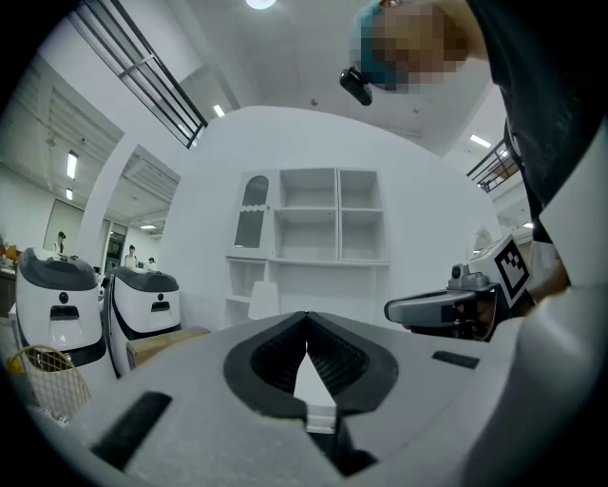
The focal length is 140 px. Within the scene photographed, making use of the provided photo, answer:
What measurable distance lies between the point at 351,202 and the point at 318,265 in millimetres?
562

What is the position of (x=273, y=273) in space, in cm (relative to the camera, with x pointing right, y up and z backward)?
(-19.6, -19.8, -89.0)

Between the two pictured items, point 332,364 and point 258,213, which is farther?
point 258,213

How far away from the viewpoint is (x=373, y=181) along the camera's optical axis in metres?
0.93

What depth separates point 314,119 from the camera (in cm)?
144.8

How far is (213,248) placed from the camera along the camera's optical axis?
1190 mm

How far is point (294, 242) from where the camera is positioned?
1.07 metres

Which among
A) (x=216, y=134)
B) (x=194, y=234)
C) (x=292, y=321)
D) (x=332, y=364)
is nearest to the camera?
(x=332, y=364)

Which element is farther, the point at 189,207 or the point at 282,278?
the point at 189,207

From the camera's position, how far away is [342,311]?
2.993ft

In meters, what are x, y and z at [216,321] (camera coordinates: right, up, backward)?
(-0.751, -0.675, -1.027)

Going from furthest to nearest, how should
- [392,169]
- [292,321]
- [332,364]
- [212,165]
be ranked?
1. [212,165]
2. [392,169]
3. [292,321]
4. [332,364]

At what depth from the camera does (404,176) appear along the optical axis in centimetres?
109.5

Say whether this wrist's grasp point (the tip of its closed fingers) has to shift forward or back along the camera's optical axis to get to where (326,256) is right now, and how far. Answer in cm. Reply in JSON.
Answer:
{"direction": "forward", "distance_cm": 90.6}

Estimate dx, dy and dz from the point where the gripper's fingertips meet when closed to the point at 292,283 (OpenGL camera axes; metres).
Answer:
(-0.092, -0.246, -0.896)

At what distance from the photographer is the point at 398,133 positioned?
1.81m

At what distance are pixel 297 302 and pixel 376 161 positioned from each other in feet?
4.65

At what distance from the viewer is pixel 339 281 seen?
0.96 meters

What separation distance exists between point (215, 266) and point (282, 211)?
2.649ft

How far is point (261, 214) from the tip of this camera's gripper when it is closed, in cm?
84.4

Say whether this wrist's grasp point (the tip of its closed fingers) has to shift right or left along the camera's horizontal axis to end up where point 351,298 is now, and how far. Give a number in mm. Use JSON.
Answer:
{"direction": "right", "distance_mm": 317}

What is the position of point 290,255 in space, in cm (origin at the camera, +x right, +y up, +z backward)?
(-10.1, -9.7, -105.2)

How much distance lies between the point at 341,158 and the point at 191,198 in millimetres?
1727

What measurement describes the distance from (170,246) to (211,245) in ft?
2.23

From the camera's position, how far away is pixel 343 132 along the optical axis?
1319 mm

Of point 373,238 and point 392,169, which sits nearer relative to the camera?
point 373,238

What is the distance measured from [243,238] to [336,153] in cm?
115.4
